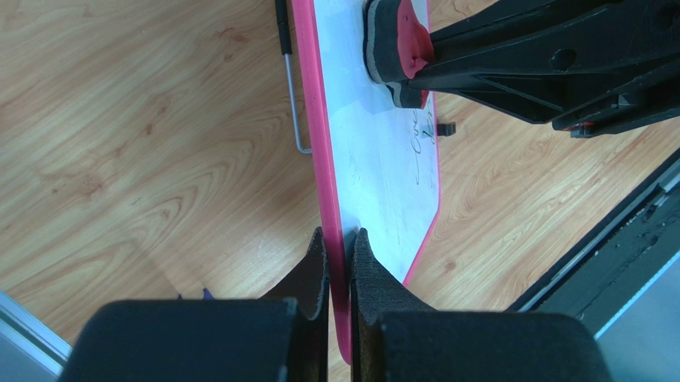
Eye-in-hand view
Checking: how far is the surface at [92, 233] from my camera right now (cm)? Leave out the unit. 30.5
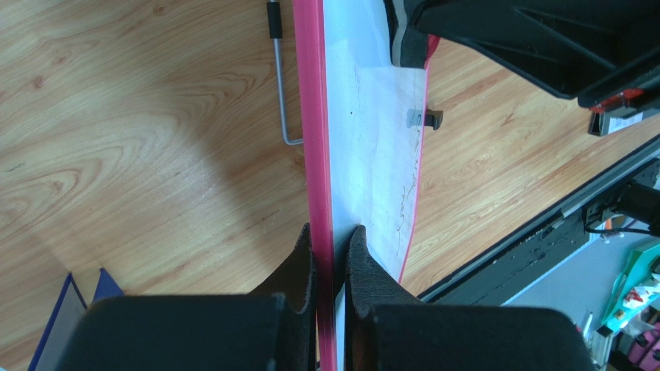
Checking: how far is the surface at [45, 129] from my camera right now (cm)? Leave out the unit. 24.2
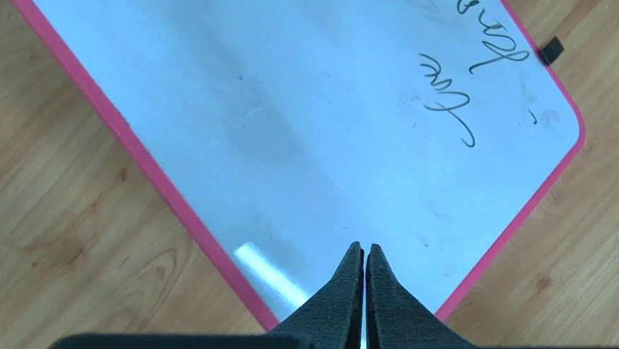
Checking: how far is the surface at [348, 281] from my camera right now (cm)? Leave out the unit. 11.3
